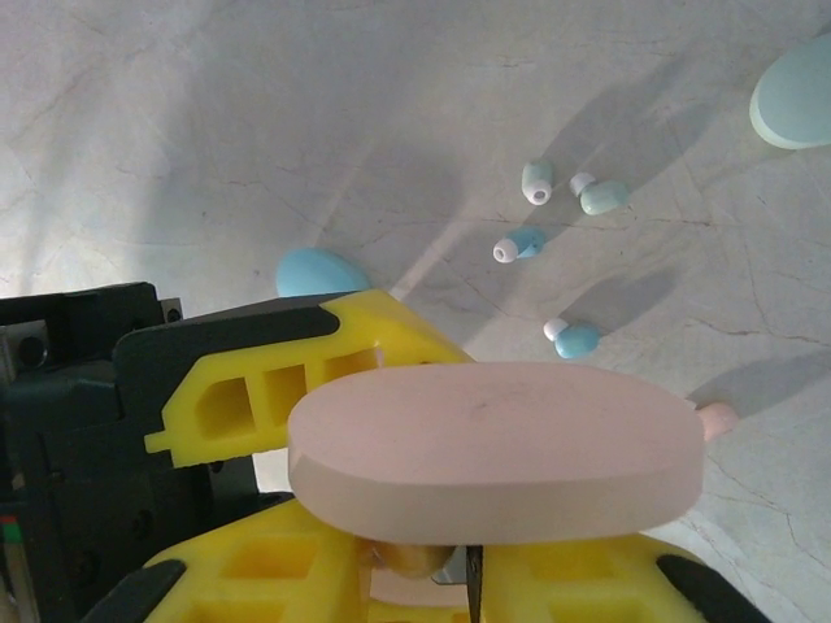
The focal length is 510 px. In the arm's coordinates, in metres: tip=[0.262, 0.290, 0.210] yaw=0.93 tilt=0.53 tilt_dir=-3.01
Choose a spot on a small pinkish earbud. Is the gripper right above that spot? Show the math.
Small pinkish earbud: at (413, 560)
Going straight down, the gripper lands at: (417, 505)
Gap right in the picture ≈ 0.005 m
Gap up in the picture ≈ -0.003 m
Picture right, in the arm's axes = (cos(yaw), sin(yaw)) = (cos(0.93), sin(0.93)) = (0.598, 0.802)
Picture up, in the arm's axes = (-sin(yaw), cos(yaw)) = (-0.802, 0.598)
Move = gap right × picture right + gap up × picture up = 0.005 × (0.598, 0.802) + (-0.003) × (-0.802, 0.598) = (0.005, 0.002) m
Target = tip + move = (0.262, 0.290) + (0.005, 0.002) = (0.267, 0.292) m
Distance to move = √(0.005² + 0.002²) = 0.005 m
Lined up (within 0.02 m)? 0.005 < 0.02, so yes
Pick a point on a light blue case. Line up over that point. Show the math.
Light blue case: at (318, 273)
Going straight down, the gripper lands at: (417, 505)
Gap right in the picture ≈ -0.131 m
Gap up in the picture ≈ 0.042 m
Picture right, in the arm's axes = (cos(yaw), sin(yaw)) = (cos(0.93), sin(0.93)) = (0.598, 0.802)
Picture up, in the arm's axes = (-sin(yaw), cos(yaw)) = (-0.802, 0.598)
Move = gap right × picture right + gap up × picture up = -0.131 × (0.598, 0.802) + 0.042 × (-0.802, 0.598) = (-0.112, -0.080) m
Target = tip + move = (0.262, 0.290) + (-0.112, -0.080) = (0.150, 0.210) m
Distance to move = √((-0.112)² + (-0.080)²) = 0.138 m
Lined up to begin with (within 0.02 m)? 0.138 ≥ 0.02, so no
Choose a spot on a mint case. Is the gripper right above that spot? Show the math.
Mint case: at (795, 95)
Going straight down, the gripper lands at: (417, 505)
Gap right in the picture ≈ 0.095 m
Gap up in the picture ≈ 0.110 m
Picture right, in the arm's axes = (cos(yaw), sin(yaw)) = (cos(0.93), sin(0.93)) = (0.598, 0.802)
Picture up, in the arm's axes = (-sin(yaw), cos(yaw)) = (-0.802, 0.598)
Move = gap right × picture right + gap up × picture up = 0.095 × (0.598, 0.802) + 0.110 × (-0.802, 0.598) = (-0.031, 0.142) m
Target = tip + move = (0.262, 0.290) + (-0.031, 0.142) = (0.231, 0.432) m
Distance to move = √((-0.031)² + 0.142²) = 0.145 m
Lined up (within 0.02 m)? 0.145 ≥ 0.02, so no
